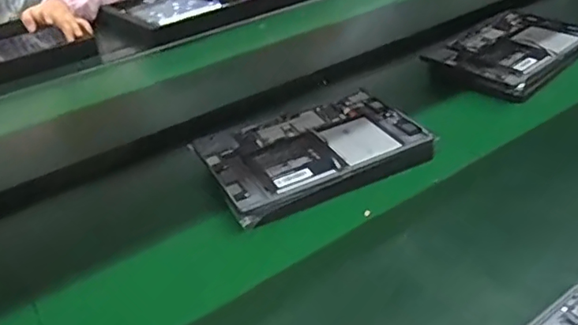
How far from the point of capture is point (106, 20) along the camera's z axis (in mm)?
1225

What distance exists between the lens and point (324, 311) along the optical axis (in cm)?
48.7

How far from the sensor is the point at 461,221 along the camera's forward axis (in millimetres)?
563

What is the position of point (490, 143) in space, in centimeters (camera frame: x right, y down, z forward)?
(27.8, -2.6, 75.1)

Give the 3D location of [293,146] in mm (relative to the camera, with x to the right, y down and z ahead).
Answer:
(6, -20, 681)

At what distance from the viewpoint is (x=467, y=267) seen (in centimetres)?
51.5

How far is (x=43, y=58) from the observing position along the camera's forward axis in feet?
3.455

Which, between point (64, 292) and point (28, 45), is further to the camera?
point (28, 45)

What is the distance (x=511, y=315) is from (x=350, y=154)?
10.16 inches

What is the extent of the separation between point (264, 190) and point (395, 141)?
17.3cm

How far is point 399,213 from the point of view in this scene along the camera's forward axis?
0.569 meters

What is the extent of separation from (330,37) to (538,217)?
1.056 m

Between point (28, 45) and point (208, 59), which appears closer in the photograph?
point (208, 59)

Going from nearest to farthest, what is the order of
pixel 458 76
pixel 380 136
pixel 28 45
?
pixel 380 136, pixel 458 76, pixel 28 45

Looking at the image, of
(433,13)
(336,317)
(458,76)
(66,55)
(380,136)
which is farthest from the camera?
(433,13)

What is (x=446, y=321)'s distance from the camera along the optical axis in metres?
0.476

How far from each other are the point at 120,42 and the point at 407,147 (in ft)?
2.663

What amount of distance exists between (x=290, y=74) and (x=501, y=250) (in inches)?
44.24

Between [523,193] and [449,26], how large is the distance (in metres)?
0.498

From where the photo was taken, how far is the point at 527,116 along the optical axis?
743 millimetres

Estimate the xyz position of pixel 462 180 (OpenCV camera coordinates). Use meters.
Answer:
(0.189, 0.020, 0.597)

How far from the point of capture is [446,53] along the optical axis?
2.810 feet

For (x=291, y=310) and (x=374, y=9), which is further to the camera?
(x=374, y=9)
